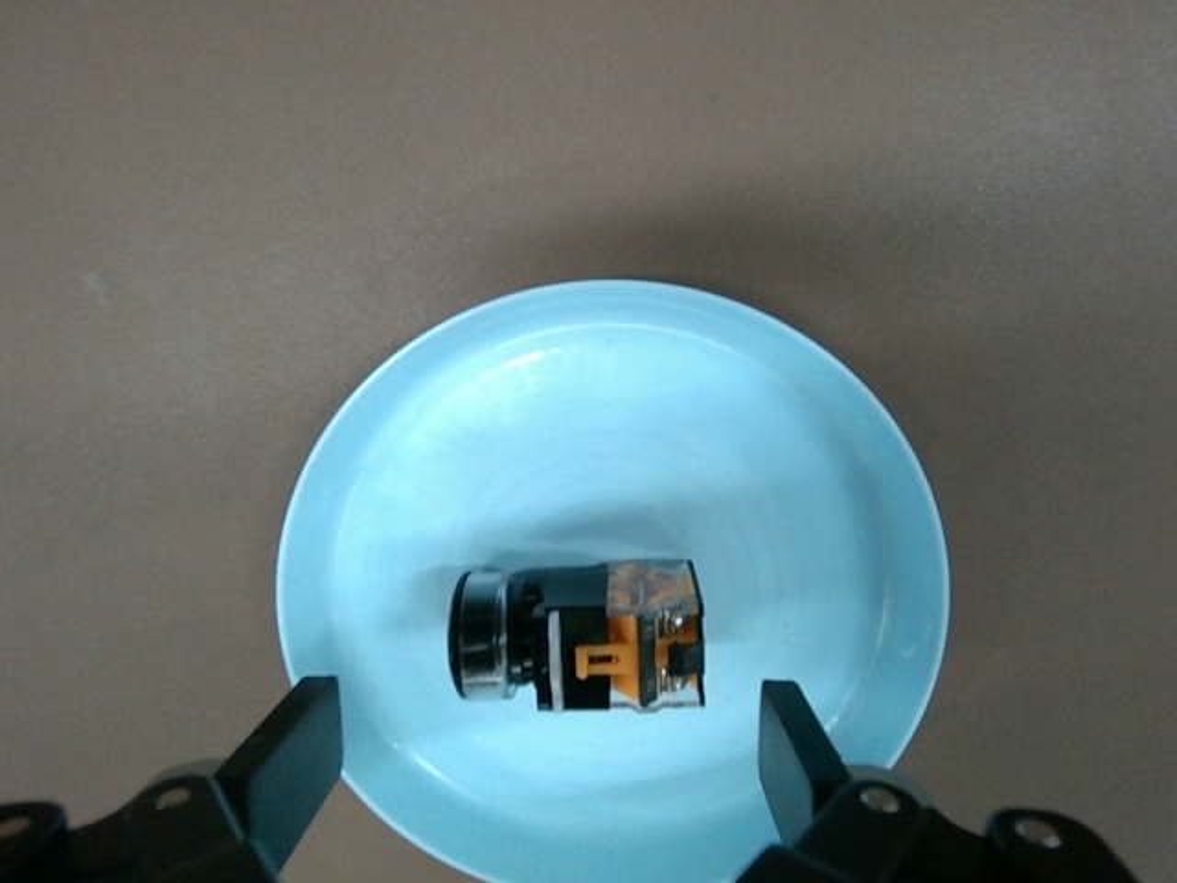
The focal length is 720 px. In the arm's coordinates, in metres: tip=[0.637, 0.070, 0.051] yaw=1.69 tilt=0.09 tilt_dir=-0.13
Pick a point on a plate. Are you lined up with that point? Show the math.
Plate: at (607, 403)
Going straight down, the gripper lands at: (554, 684)
Offset right in the picture ≈ 0.014 m
Offset up in the picture ≈ 0.068 m
Picture right, in the arm's axes = (cos(yaw), sin(yaw)) = (cos(1.69), sin(1.69)) = (-0.119, 0.993)
Picture up, in the arm's axes = (-sin(yaw), cos(yaw)) = (-0.993, -0.119)
Move = offset right × picture right + offset up × picture up = 0.014 × (-0.119, 0.993) + 0.068 × (-0.993, -0.119) = (-0.069, 0.006) m
Goal = tip + move = (0.637, 0.070) + (-0.069, 0.006) = (0.568, 0.076) m
Length of the move = √((-0.069)² + 0.006²) = 0.069 m
Lined up (within 0.02 m)? 0.069 ≥ 0.02, so no
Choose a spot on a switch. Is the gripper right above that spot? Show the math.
Switch: at (587, 635)
Going straight down, the gripper lands at: (554, 684)
Offset right in the picture ≈ 0.008 m
Offset up in the picture ≈ 0.012 m
Picture right, in the arm's axes = (cos(yaw), sin(yaw)) = (cos(1.69), sin(1.69)) = (-0.119, 0.993)
Picture up, in the arm's axes = (-sin(yaw), cos(yaw)) = (-0.993, -0.119)
Move = offset right × picture right + offset up × picture up = 0.008 × (-0.119, 0.993) + 0.012 × (-0.993, -0.119) = (-0.013, 0.007) m
Goal = tip + move = (0.637, 0.070) + (-0.013, 0.007) = (0.624, 0.077) m
Length of the move = √((-0.013)² + 0.007²) = 0.015 m
Lined up (within 0.02 m)? 0.015 < 0.02, so yes
